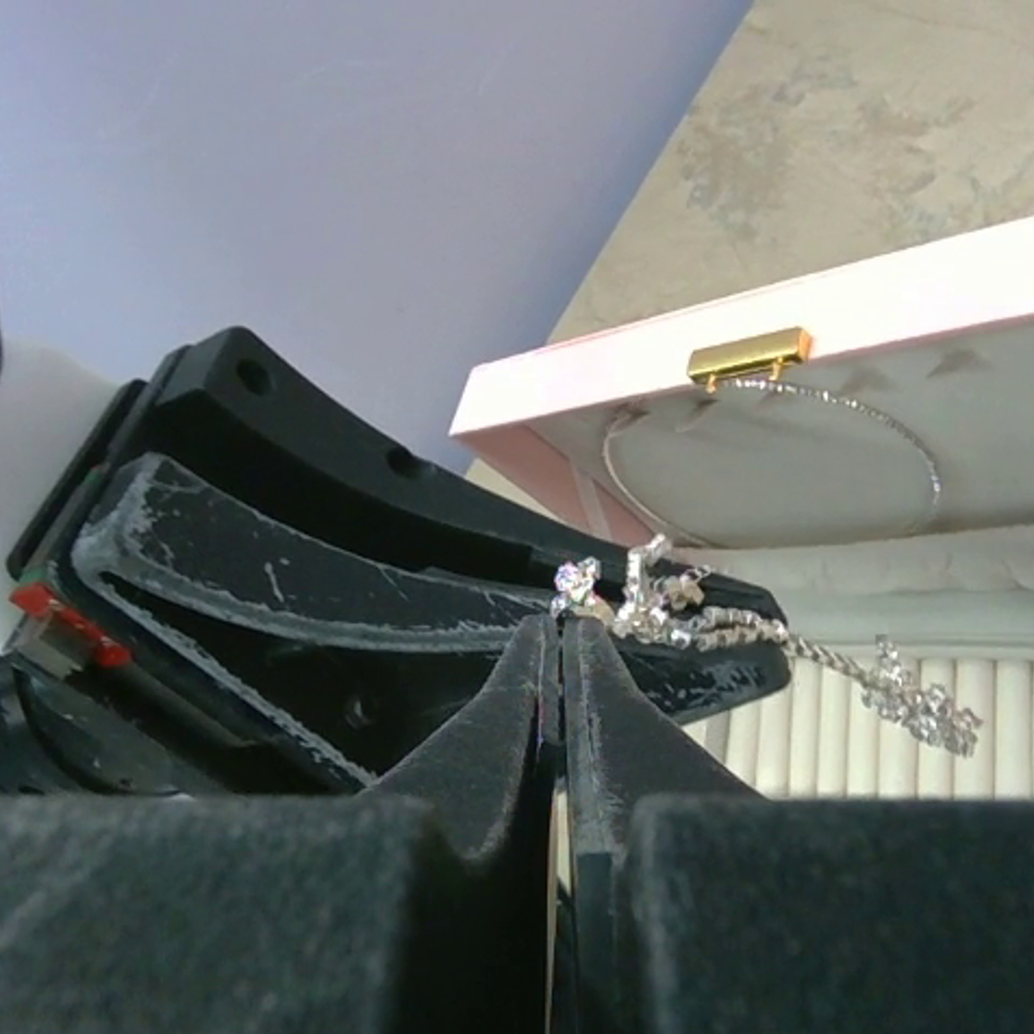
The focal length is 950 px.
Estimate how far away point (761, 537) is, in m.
0.359
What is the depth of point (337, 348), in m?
0.621
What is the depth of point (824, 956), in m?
0.031
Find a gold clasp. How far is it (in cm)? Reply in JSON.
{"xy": [754, 357], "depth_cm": 22.8}
